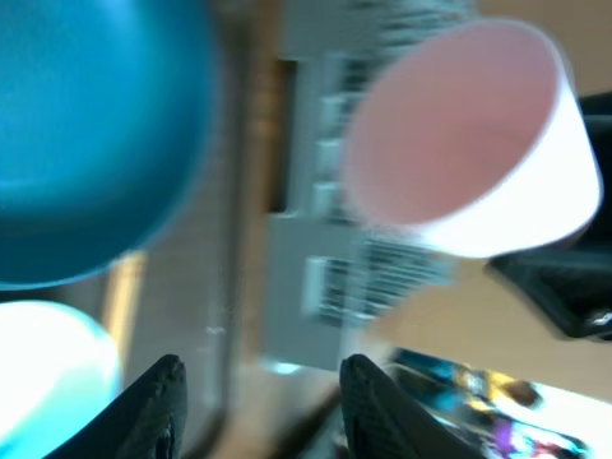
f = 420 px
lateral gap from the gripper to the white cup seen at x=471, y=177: right 6.8 centimeters
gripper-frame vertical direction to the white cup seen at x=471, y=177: up
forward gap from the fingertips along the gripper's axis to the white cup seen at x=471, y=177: 5.6 centimeters
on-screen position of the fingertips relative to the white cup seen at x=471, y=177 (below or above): below
